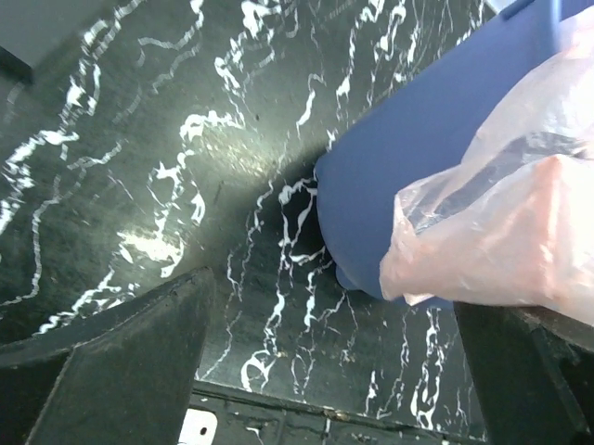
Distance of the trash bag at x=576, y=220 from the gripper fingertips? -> Roughly 8.2 centimeters
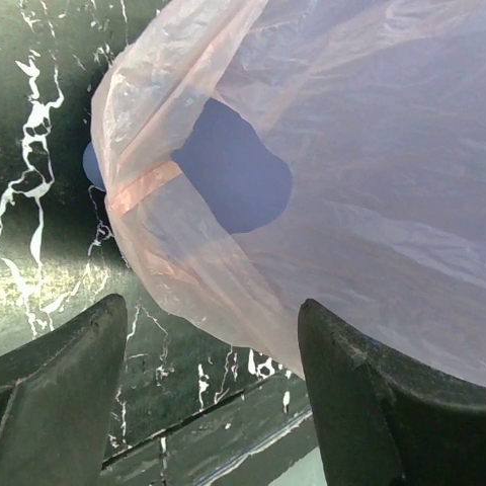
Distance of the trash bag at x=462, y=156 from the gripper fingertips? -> Roughly 8.6 centimeters
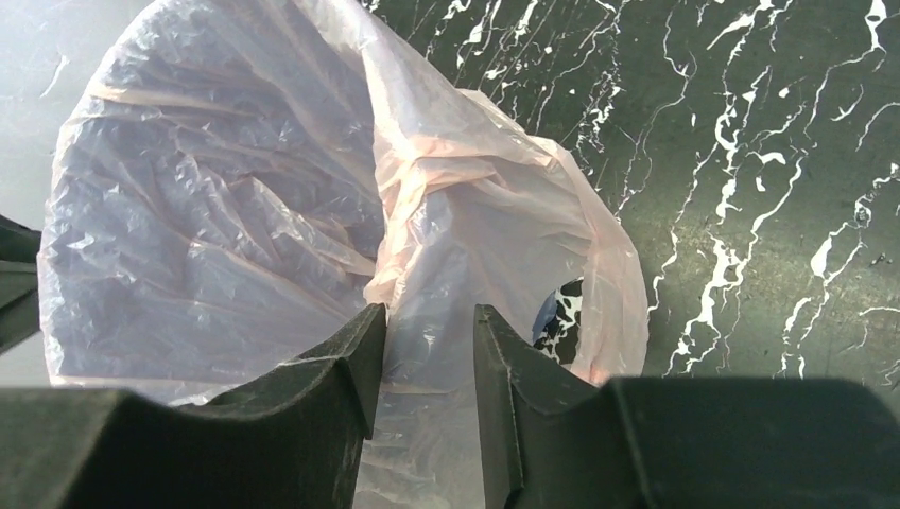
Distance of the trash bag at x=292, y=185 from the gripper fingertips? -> Roughly 21.7 centimeters
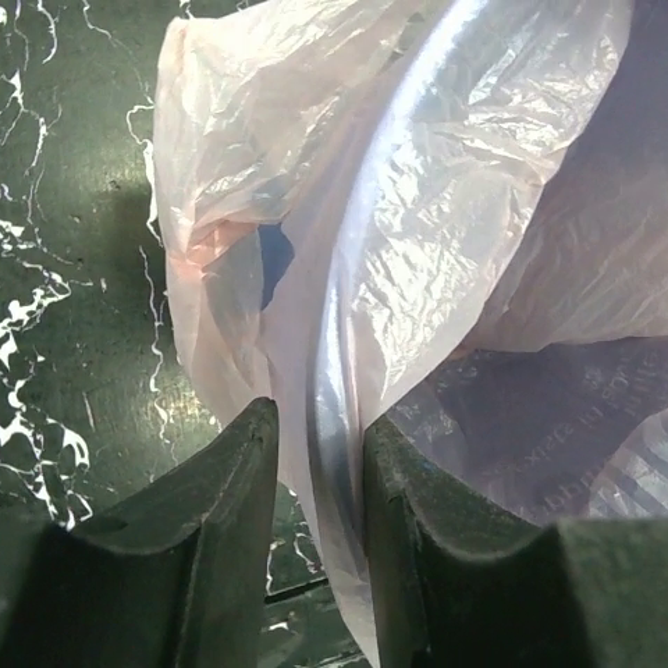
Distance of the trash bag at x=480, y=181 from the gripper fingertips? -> Roughly 6.6 centimeters
